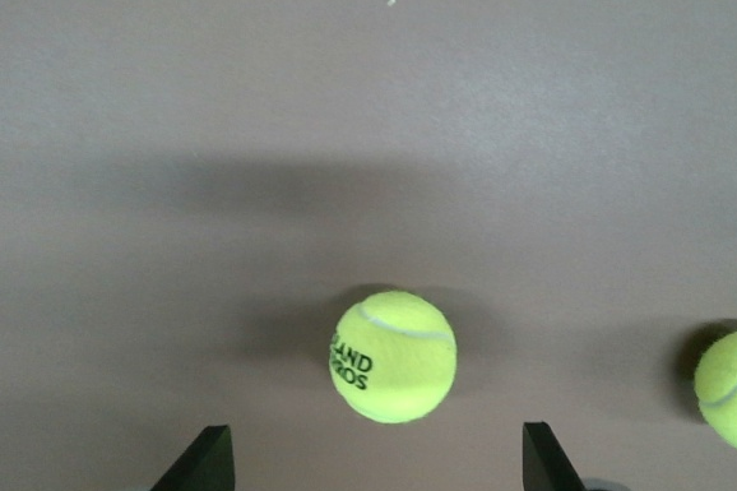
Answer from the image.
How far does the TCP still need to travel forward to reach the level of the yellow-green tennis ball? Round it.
7 cm.

